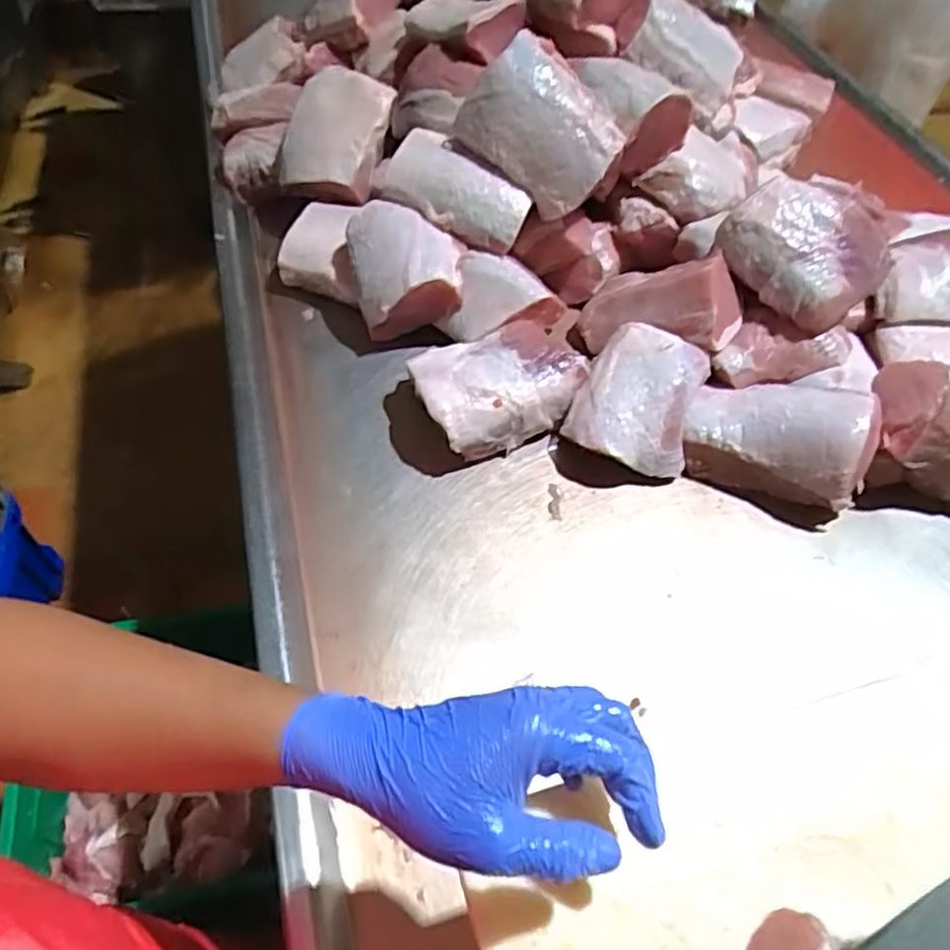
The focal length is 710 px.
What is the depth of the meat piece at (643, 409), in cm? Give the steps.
Opposite edges: (674, 334), (616, 461)
Physical size ≈ 14.6 cm
Size in the image = √((674 − 616)² + (461 − 334)²) = 140 px
Distance = focal length × physical size / size in the image = 710 × 14.6 / 140 = 74.0 cm
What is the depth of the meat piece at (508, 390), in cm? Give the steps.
Opposite edges: (441, 429), (585, 356)
Physical size ≈ 17.0 cm
Size in the image = √((585 − 441)² + (429 − 356)²) = 161 px
Distance = focal length × physical size / size in the image = 710 × 17.0 / 161 = 75.0 cm
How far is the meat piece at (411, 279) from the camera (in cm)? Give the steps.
Opposite edges: (384, 201), (384, 341)
Physical size ≈ 15.9 cm
Size in the image = 341 − 201 = 140 px
Distance = focal length × physical size / size in the image = 710 × 15.9 / 140 = 80.6 cm
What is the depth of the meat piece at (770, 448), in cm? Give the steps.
Opposite edges: (683, 429), (877, 449)
Physical size ≈ 19.8 cm
Size in the image = √((877 − 683)² + (449 − 429)²) = 195 px
Distance = focal length × physical size / size in the image = 710 × 19.8 / 195 = 72.1 cm
